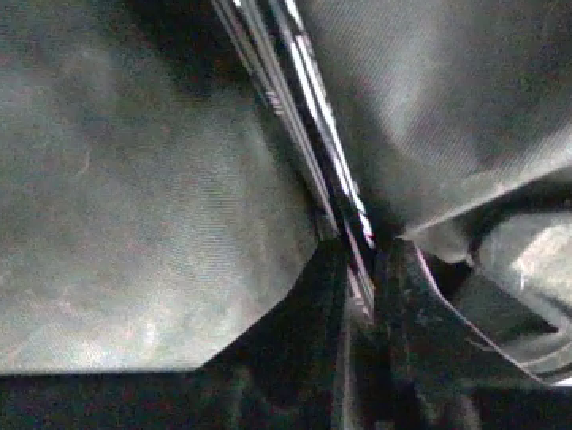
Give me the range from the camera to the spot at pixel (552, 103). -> It's roughly 11.2 centimetres from the lens.
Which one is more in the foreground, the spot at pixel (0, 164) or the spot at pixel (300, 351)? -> It looks like the spot at pixel (300, 351) is nearer.
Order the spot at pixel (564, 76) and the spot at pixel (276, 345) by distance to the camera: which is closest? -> The spot at pixel (276, 345) is the nearer one.
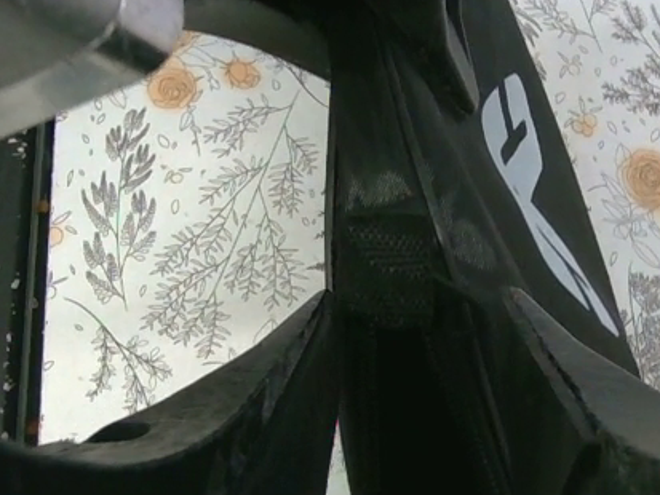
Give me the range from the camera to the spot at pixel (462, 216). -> It's roughly 16.2 centimetres from the lens.
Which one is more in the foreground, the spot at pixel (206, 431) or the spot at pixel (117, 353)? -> It looks like the spot at pixel (206, 431) is nearer.
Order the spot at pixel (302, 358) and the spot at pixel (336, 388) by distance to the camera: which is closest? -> The spot at pixel (302, 358) is the nearer one.
